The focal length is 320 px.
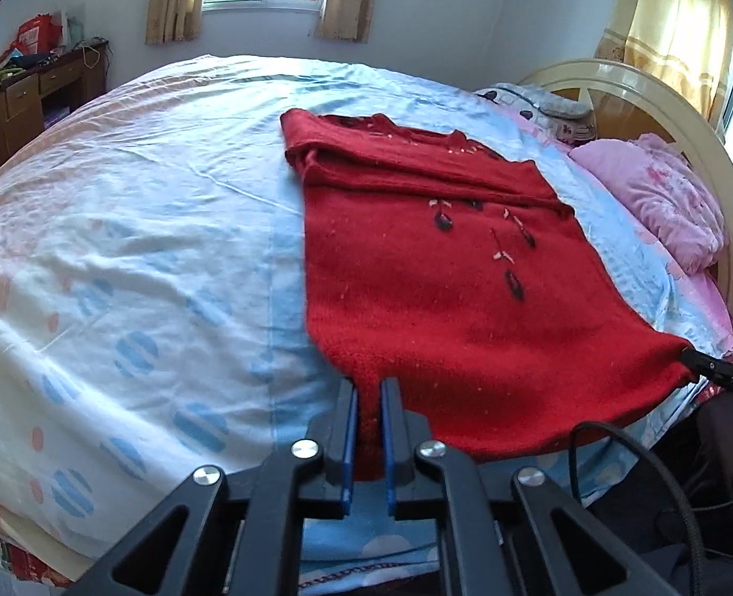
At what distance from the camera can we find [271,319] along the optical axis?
0.185 metres

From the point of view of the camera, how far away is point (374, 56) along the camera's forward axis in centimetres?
173.1

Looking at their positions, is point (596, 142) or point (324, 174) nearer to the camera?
point (324, 174)

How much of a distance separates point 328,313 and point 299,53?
2.236 meters

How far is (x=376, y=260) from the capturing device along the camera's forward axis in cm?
22.1

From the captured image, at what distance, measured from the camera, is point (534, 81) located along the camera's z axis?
1367mm

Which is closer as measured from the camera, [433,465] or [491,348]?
[433,465]

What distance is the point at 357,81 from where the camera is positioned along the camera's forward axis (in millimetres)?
826

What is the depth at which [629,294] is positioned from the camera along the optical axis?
316 mm

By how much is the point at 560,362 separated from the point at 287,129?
375 millimetres

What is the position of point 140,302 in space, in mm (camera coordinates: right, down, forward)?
(-141, 2, 164)

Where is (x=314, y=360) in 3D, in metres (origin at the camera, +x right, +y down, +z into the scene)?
(-0.029, 0.035, 0.177)

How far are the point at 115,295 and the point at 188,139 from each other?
0.266m

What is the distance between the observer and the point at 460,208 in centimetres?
30.5

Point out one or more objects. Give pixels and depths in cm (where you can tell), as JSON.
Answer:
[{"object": "black cable", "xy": [638, 452]}, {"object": "bed", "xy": [117, 200], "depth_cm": 21.4}]

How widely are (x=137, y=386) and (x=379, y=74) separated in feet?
4.336

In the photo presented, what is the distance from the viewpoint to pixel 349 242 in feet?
0.749

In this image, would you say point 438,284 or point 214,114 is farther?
point 214,114
